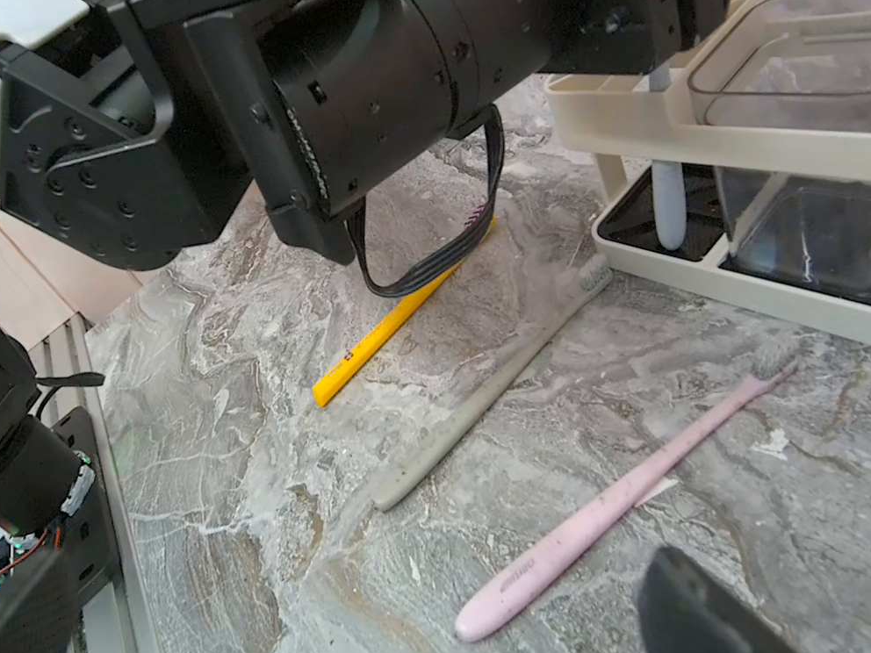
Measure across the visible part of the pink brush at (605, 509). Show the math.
True span ≈ 18.7 cm
Opposite edges: (459, 636), (795, 346)
Span in pixels = √((795 - 459)² + (636 - 346)²) = 444 px
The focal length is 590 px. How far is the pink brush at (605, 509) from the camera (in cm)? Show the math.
Depth = focal length × true span / span in pixels = 590 × 18.7 / 444 = 24.8 cm
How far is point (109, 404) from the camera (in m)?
0.526
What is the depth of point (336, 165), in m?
0.158
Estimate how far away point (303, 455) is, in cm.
36.8
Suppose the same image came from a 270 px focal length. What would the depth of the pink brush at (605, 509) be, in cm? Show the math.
Depth = focal length × true span / span in pixels = 270 × 18.7 / 444 = 11.4 cm
